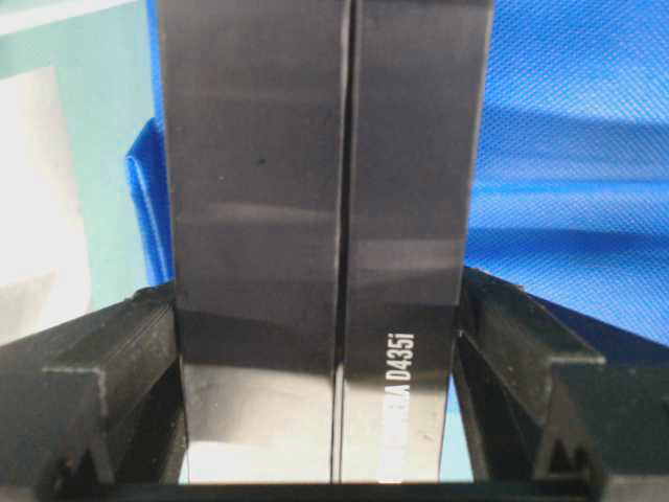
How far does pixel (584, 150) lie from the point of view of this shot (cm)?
19.3 cm
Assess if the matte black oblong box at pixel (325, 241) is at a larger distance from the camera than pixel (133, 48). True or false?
false
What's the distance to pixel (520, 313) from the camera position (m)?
0.114 m
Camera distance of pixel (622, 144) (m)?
0.191 m
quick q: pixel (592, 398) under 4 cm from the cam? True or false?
false
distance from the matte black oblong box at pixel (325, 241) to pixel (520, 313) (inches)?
1.4 in
